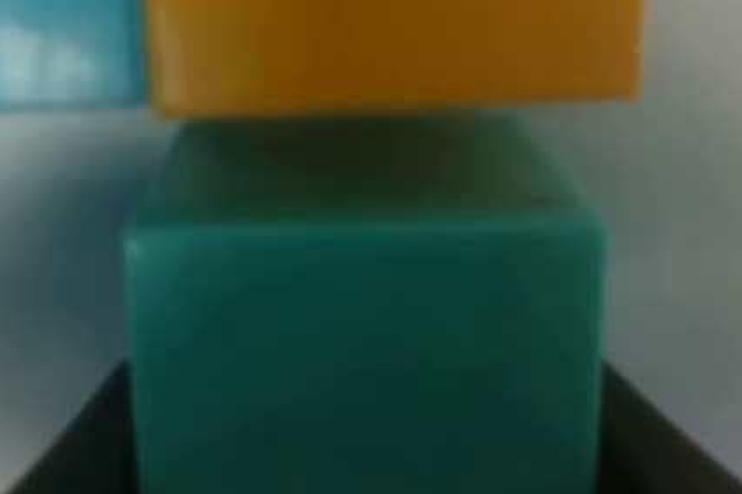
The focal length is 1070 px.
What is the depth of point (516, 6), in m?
0.08
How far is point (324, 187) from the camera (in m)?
0.10
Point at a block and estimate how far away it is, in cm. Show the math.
Position in the image: (363, 299)
Endpoints: (132, 337), (598, 337)
Span in the image = 598 − 132 = 466 px
Physical span ≈ 4.0 cm
Depth = focal length × physical span ÷ span in the image = 1070 × 4.0 ÷ 466 = 9.2 cm
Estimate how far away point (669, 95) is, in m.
0.13
